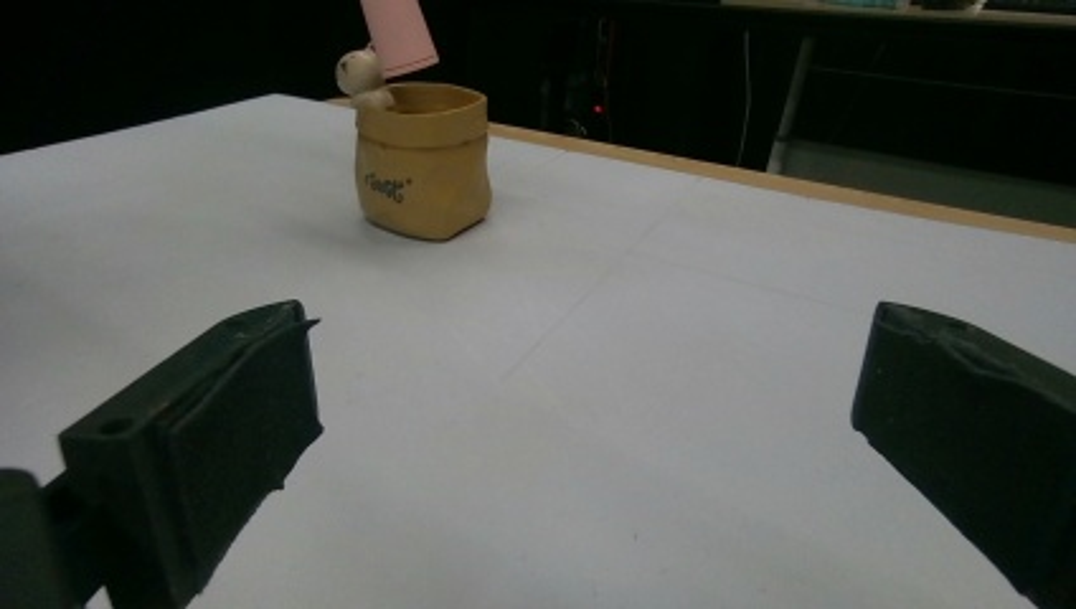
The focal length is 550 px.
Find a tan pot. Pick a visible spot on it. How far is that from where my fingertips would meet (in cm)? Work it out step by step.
Where the fingertips would meet: at (580, 336), depth ≈ 11.2 cm
Tan pot: at (425, 138), depth ≈ 29.8 cm
Forward = object depth − fingertip depth = 29.8 − 11.2 = 18.6 cm
Right of the fingertips ≈ -6.9 cm
Down from the fingertips ≈ -9.6 cm
Total distance = √(forward² + right² + down²) = √(18.6² + (-6.9)² + (-9.6)²) = 22.0 cm
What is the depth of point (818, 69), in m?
1.452
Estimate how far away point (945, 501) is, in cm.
7.4
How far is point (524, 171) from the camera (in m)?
0.440
